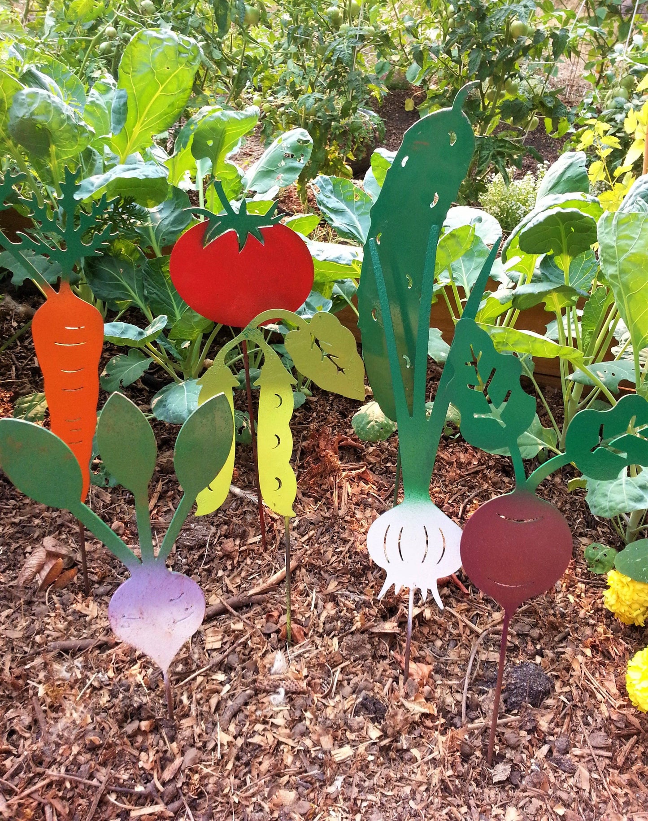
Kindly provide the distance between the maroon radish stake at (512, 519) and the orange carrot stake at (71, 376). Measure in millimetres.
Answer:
About 465 mm
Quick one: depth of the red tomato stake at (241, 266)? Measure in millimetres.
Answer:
About 905 mm
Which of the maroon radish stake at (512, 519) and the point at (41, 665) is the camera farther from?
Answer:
The point at (41, 665)
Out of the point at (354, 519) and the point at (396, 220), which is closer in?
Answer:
The point at (396, 220)
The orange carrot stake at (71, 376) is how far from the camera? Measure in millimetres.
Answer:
About 900 mm
